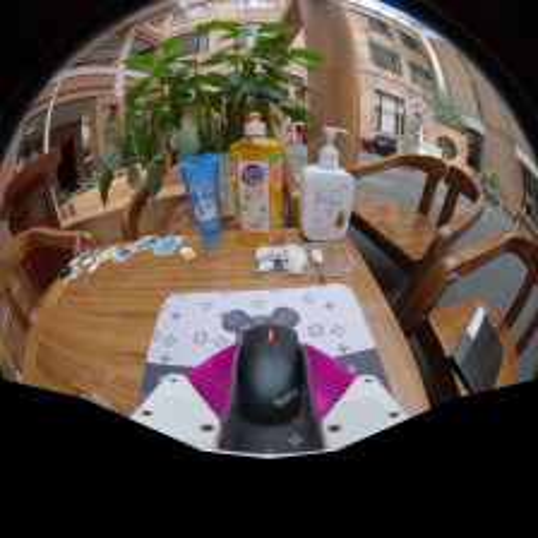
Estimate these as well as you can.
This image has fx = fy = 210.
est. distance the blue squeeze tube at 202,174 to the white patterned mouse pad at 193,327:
22.6 centimeters
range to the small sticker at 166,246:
37.7 centimeters
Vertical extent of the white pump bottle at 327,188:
15.0 centimeters
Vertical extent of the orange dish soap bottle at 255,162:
19.3 centimeters
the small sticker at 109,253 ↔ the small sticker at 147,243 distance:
10.8 centimeters
